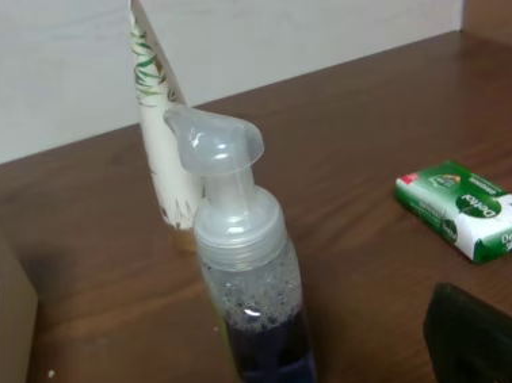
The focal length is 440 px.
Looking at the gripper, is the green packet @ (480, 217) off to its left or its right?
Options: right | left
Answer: right
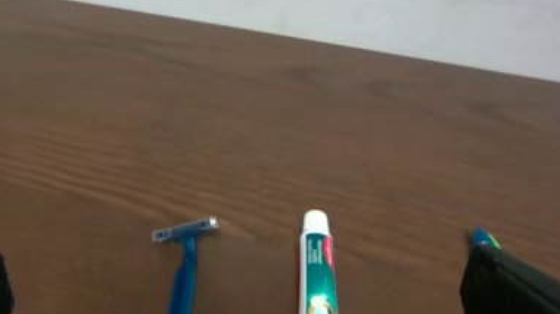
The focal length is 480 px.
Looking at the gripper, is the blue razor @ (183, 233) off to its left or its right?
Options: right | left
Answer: left
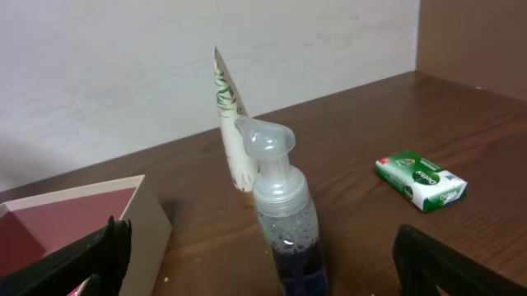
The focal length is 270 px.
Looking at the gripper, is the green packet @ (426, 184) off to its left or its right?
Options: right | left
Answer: right
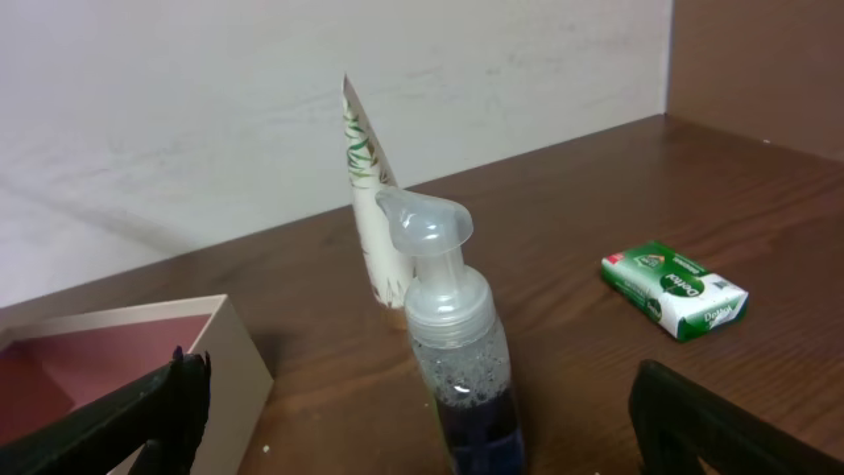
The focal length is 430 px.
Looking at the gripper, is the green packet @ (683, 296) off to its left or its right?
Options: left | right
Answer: right
